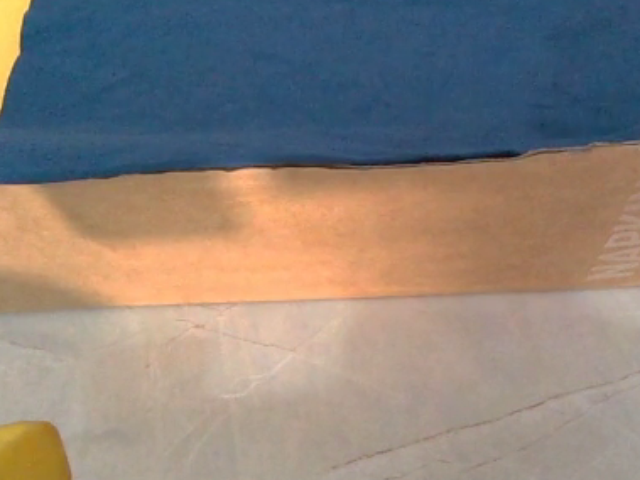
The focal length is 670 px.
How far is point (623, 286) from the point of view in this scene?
16.3 centimetres

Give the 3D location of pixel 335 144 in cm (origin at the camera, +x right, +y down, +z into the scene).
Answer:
(0.3, -1.8, 12.2)

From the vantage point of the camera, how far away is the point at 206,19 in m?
0.184

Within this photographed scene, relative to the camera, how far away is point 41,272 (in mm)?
153

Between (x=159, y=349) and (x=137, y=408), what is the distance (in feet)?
0.048

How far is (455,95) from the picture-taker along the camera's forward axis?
163 mm

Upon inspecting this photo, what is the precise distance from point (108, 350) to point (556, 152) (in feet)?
0.368

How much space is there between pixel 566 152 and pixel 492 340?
58mm

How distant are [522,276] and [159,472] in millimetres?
92

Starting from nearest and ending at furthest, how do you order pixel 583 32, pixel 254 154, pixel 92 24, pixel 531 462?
pixel 254 154, pixel 531 462, pixel 583 32, pixel 92 24

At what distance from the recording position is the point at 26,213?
0.430 feet

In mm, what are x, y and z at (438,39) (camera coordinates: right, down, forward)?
(32, -55, 177)

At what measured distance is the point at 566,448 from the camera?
14.3cm

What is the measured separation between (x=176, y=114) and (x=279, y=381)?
0.069m

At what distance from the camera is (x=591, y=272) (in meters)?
0.156

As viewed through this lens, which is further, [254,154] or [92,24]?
[92,24]

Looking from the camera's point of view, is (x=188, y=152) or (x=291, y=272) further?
(x=291, y=272)

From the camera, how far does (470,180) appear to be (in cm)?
12.3

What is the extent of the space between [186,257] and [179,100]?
1.75 inches

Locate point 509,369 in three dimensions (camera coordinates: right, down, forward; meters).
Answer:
(0.045, 0.030, 0.154)

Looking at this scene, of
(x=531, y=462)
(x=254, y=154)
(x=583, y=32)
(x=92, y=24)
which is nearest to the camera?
(x=254, y=154)

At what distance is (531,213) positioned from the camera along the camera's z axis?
0.438 feet
